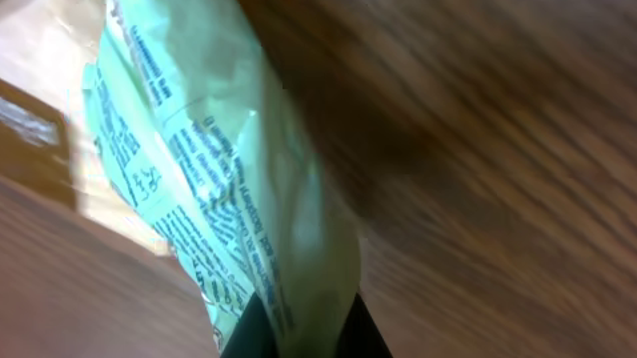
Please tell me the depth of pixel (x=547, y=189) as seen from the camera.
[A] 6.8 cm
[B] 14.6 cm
B
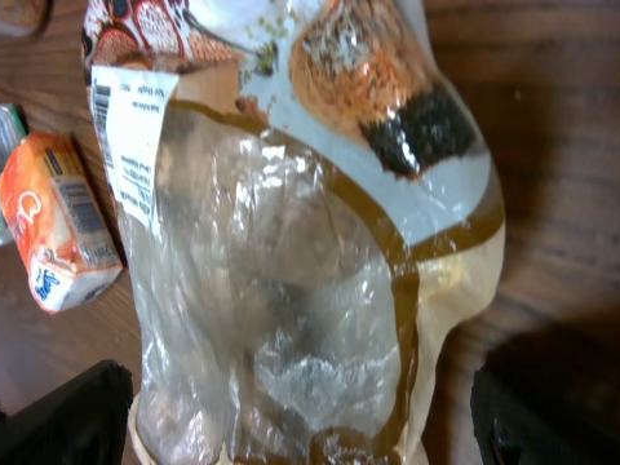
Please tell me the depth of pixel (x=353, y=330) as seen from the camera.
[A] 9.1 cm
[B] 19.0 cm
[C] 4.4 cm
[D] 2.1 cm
A
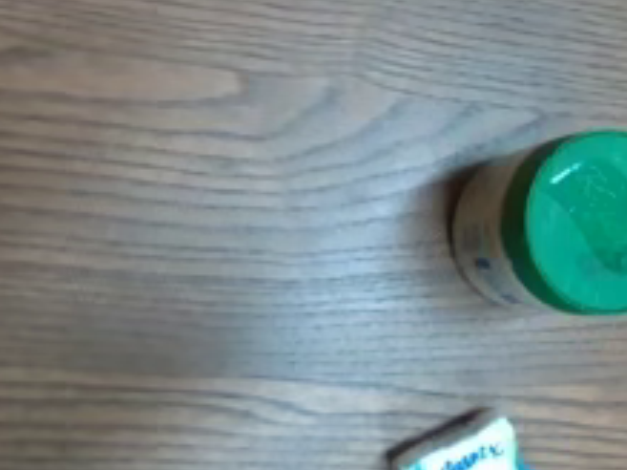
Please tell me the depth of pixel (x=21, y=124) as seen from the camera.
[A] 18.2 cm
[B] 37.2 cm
B
